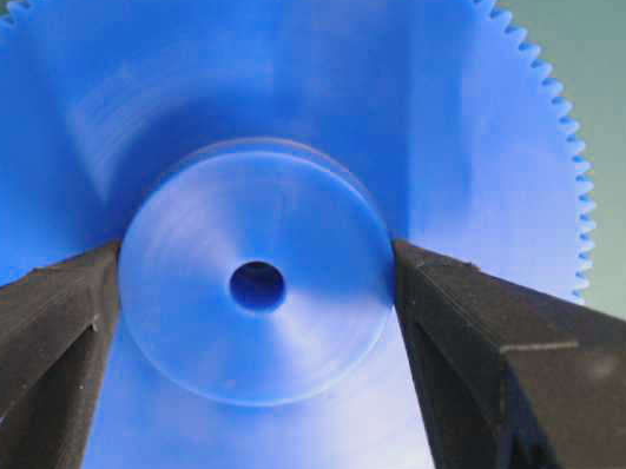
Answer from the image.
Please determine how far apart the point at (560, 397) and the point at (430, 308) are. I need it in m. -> 0.044
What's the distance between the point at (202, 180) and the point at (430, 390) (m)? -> 0.061
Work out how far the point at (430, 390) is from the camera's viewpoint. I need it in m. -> 0.138
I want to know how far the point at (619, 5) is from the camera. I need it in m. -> 0.198
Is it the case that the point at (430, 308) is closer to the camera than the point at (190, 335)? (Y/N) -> Y.
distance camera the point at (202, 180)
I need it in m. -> 0.153
